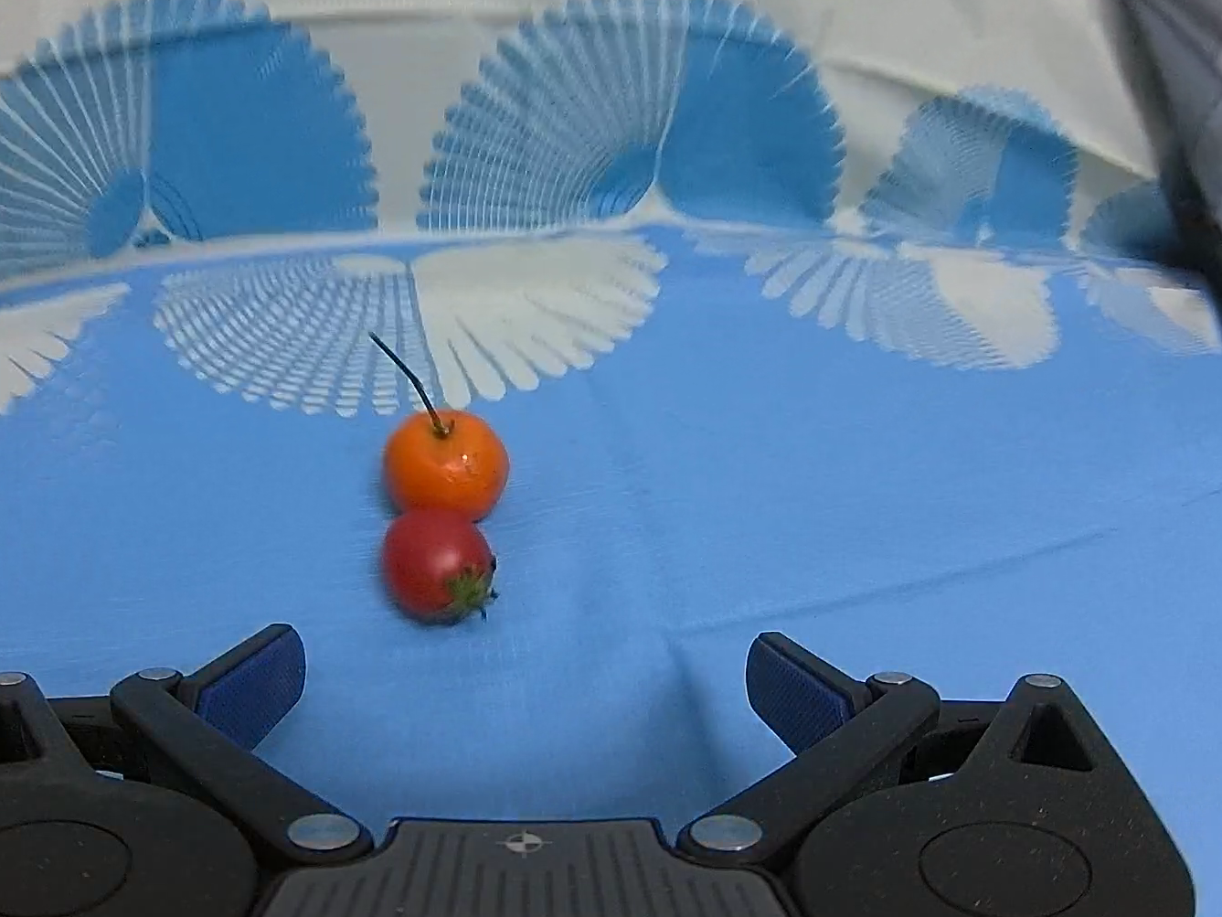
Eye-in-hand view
Give me the width of the red cherry tomato @ (x=439, y=568), please. Roughly is fine. -> 0.03 m
